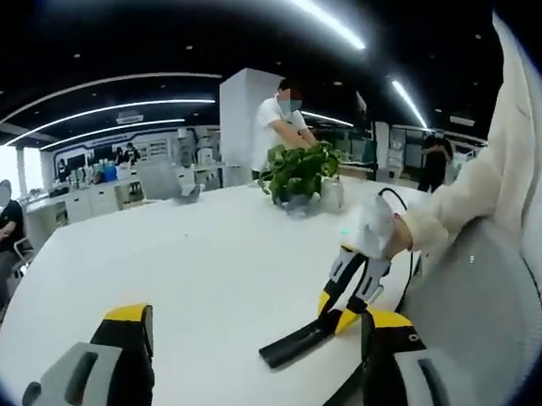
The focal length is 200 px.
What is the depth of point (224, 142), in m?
3.249
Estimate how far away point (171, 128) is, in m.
4.558
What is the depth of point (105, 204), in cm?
193.7
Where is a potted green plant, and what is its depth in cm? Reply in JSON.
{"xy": [293, 174], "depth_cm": 80.2}
